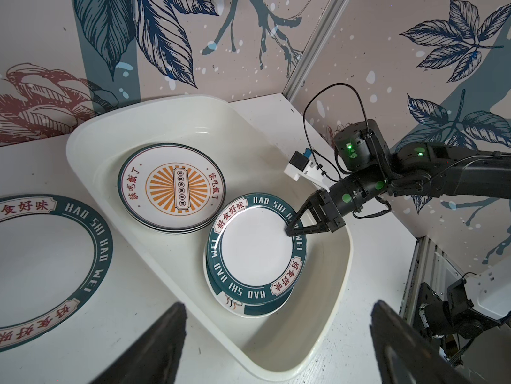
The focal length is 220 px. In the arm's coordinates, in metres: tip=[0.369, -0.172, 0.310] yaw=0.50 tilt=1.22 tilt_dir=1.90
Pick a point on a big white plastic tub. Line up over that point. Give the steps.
Big white plastic tub: at (274, 344)
Where the gripper would land: (184, 365)
Offset right in the image ≈ 0.131 m
Offset up in the image ≈ 0.027 m
Image right, in the arm's axes = (cos(yaw), sin(yaw)) = (cos(0.50), sin(0.50)) = (0.878, 0.479)
Image up, in the arm's axes = (-sin(yaw), cos(yaw)) = (-0.479, 0.878)
Move = offset right × image right + offset up × image up = 0.131 × (0.878, 0.479) + 0.027 × (-0.479, 0.878) = (0.102, 0.086) m
Goal = tip + move = (0.369, -0.172) + (0.102, 0.086) = (0.471, -0.086) m
Distance to move = √(0.102² + 0.086²) = 0.133 m
Already lined up (within 0.02 m)? 0.133 ≥ 0.02, so no
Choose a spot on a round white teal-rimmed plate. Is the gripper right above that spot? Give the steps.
Round white teal-rimmed plate: at (41, 239)
Where the gripper would land: (184, 365)
Offset right in the image ≈ -0.220 m
Offset up in the image ≈ 0.123 m
Image right, in the arm's axes = (cos(yaw), sin(yaw)) = (cos(0.50), sin(0.50)) = (0.878, 0.479)
Image up, in the arm's axes = (-sin(yaw), cos(yaw)) = (-0.479, 0.878)
Move = offset right × image right + offset up × image up = -0.220 × (0.878, 0.479) + 0.123 × (-0.479, 0.878) = (-0.252, 0.003) m
Goal = tip + move = (0.369, -0.172) + (-0.252, 0.003) = (0.117, -0.169) m
Distance to move = √((-0.252)² + 0.003²) = 0.252 m
Lined up (within 0.02 m)? 0.252 ≥ 0.02, so no
